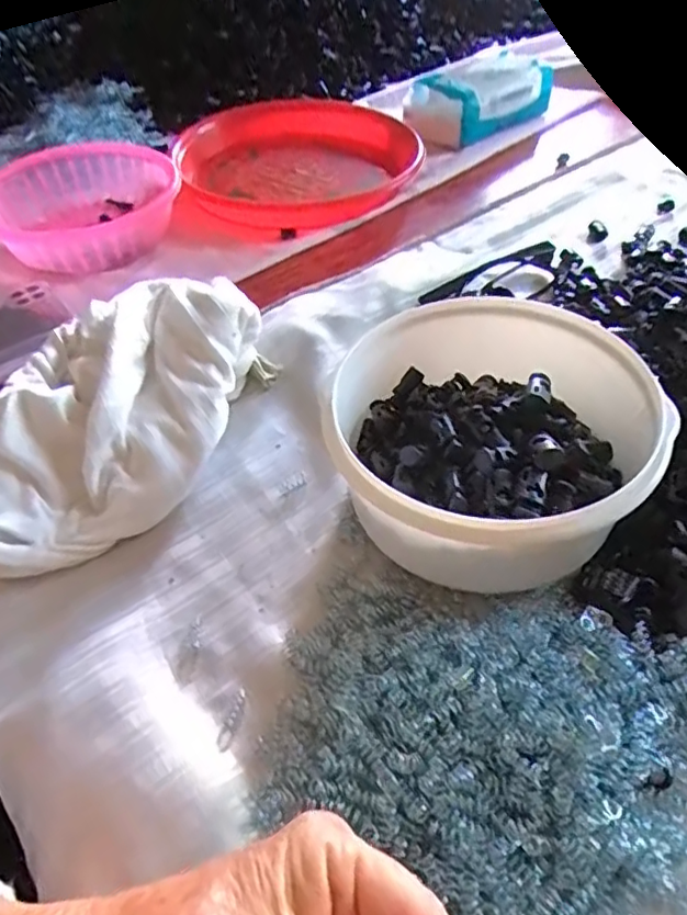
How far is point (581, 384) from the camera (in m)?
0.280
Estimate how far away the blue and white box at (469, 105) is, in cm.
69.5
